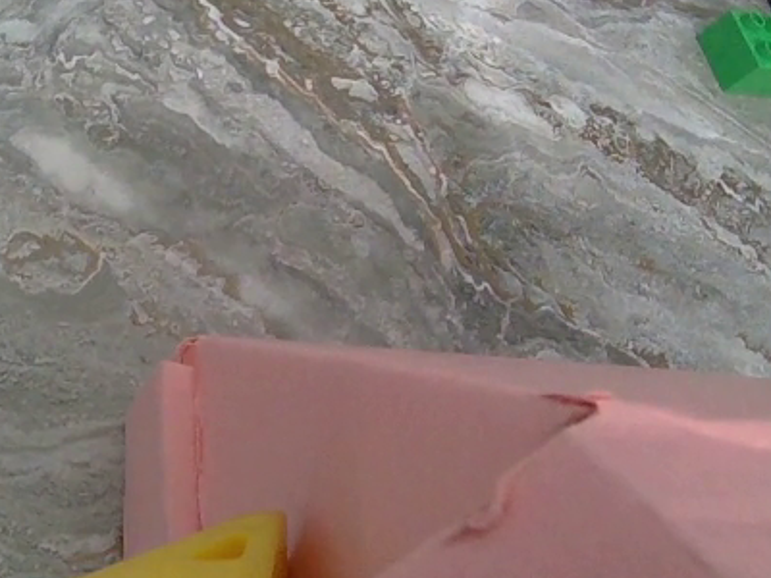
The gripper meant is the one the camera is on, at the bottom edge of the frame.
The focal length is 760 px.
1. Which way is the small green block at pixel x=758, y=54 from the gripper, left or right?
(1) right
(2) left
1
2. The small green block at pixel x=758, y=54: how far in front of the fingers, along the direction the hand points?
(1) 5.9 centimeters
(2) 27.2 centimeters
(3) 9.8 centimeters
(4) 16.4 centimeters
2
